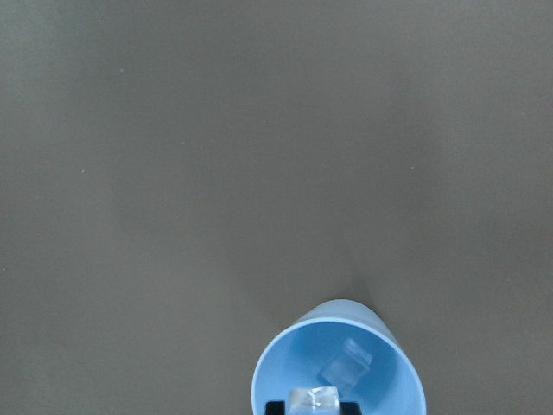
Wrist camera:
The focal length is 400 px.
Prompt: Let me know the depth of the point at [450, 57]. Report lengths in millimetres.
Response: Around 246 millimeters.

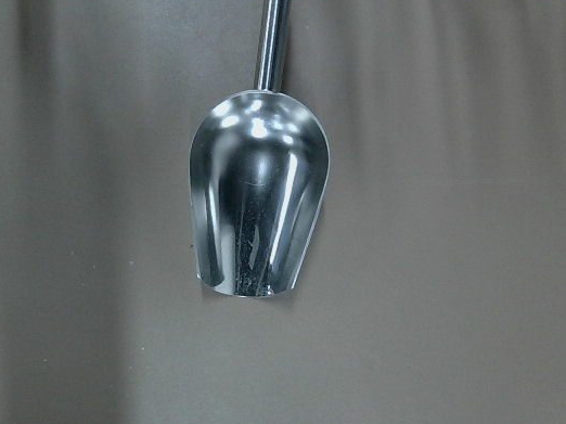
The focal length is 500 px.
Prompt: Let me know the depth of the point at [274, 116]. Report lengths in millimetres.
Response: Around 340 millimeters.

